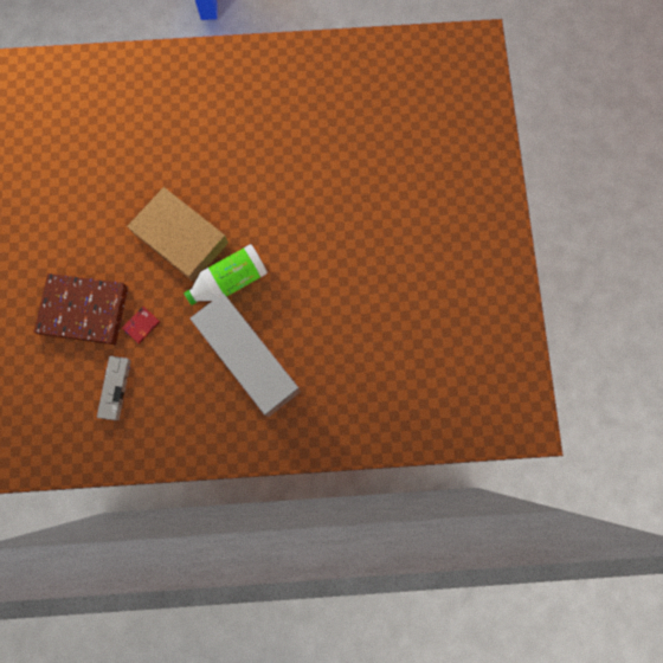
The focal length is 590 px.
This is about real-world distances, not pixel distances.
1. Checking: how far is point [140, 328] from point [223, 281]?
204 mm
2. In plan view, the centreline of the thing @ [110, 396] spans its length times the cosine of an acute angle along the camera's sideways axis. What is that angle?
82 deg
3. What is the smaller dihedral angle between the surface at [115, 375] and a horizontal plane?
0 deg
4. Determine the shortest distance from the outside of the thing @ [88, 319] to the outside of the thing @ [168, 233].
93 mm
